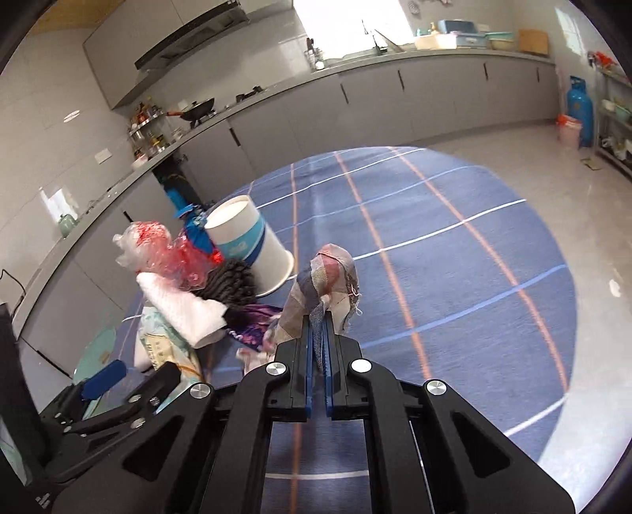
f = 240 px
(1) Estimate the distance between the camera and the point at (414, 98).
Solution: 4.5 ft
(2) Out of the point at (493, 352) and the point at (281, 93), which is closer in?
Solution: the point at (493, 352)
(3) What is the depth value of the point at (419, 129)?
Solution: 5.0 ft
